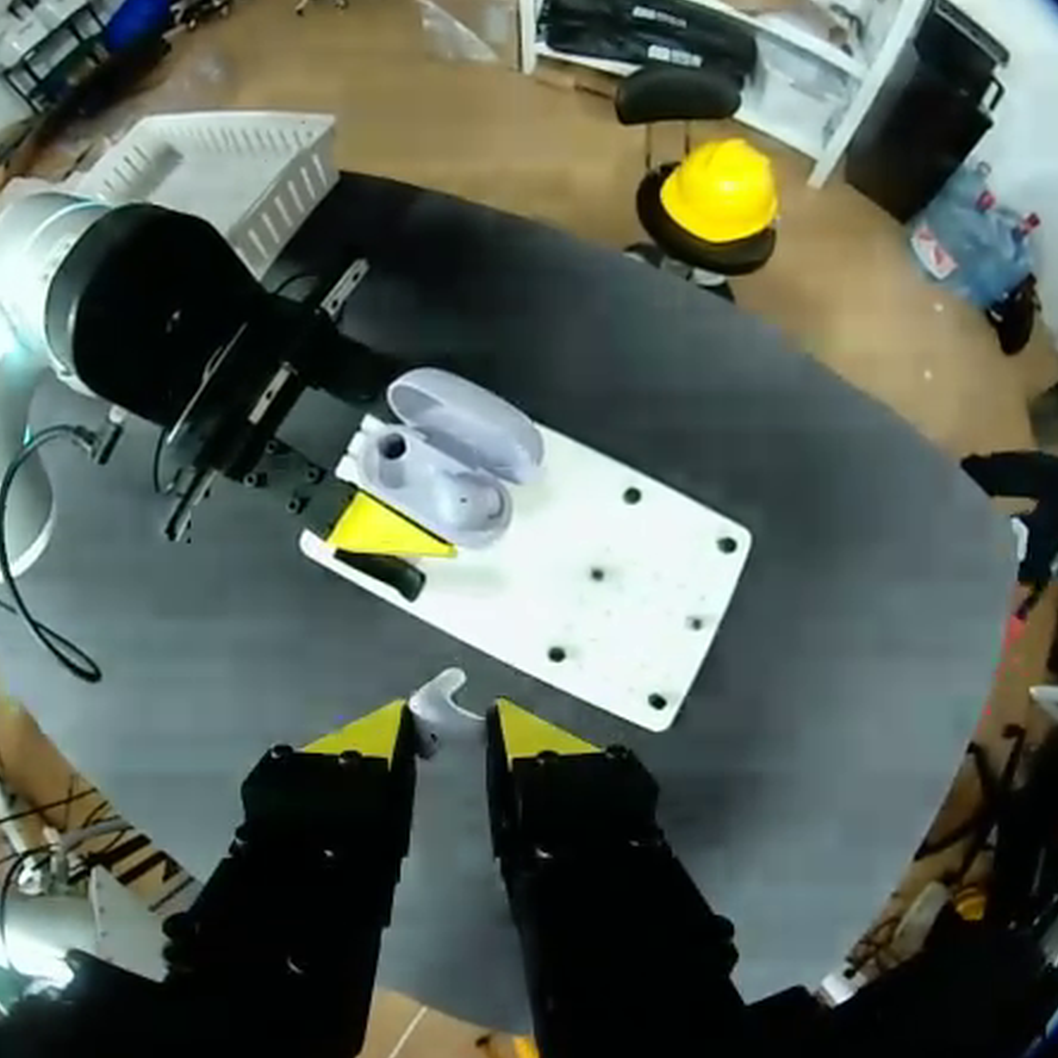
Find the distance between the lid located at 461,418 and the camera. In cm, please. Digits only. 13.8
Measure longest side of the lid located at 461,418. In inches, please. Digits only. 1.9
